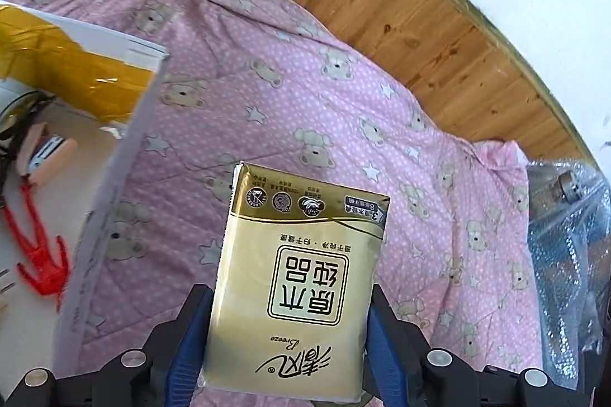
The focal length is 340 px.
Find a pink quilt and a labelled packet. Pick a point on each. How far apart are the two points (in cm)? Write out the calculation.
Pink quilt: pixel (259, 85), depth ≈ 42.4 cm
Labelled packet: pixel (302, 241), depth ≈ 10.4 cm
Gap across the image ≈ 16.7 cm
Depth gap = 42.4 − 10.4 = 32.0 cm
Total distance = √(gap across the image² + depth gap²) = √(16.7² + 32.0²) = 36.1 cm
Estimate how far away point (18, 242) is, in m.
0.222
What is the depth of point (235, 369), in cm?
9.7
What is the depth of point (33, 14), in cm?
18.8
